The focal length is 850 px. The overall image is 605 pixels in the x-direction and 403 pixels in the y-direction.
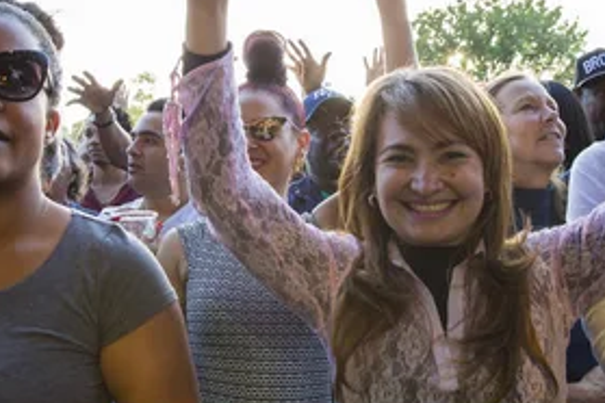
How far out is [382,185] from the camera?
7.07 ft

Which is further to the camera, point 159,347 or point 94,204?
point 94,204

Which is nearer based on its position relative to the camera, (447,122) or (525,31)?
(447,122)

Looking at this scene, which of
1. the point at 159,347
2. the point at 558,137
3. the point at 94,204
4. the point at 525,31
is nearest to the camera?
the point at 159,347

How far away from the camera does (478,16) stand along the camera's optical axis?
200ft

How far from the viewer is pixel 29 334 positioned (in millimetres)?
1958

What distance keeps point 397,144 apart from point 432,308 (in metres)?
0.42

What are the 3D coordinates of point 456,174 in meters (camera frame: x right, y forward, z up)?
(0.38, 2.11, 0.07)

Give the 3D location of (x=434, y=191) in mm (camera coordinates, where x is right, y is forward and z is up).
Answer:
(328, 2101, 25)

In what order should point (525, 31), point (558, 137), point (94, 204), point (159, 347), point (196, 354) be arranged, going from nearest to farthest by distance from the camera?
1. point (159, 347)
2. point (196, 354)
3. point (558, 137)
4. point (94, 204)
5. point (525, 31)

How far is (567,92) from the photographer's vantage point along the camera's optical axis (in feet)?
16.0

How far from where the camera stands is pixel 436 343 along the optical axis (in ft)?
6.87

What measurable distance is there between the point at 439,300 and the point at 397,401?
0.27 metres

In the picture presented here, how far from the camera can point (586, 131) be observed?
191 inches

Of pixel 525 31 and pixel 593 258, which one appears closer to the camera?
pixel 593 258

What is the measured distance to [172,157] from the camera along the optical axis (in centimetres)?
232

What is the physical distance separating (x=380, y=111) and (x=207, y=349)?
3.42 ft

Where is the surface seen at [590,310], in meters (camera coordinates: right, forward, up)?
(0.79, 2.35, -0.30)

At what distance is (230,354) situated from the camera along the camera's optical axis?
277 centimetres

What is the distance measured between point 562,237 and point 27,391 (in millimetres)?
1355

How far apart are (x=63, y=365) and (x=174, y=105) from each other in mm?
670

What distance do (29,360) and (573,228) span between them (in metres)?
1.37

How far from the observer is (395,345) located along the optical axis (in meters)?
2.10
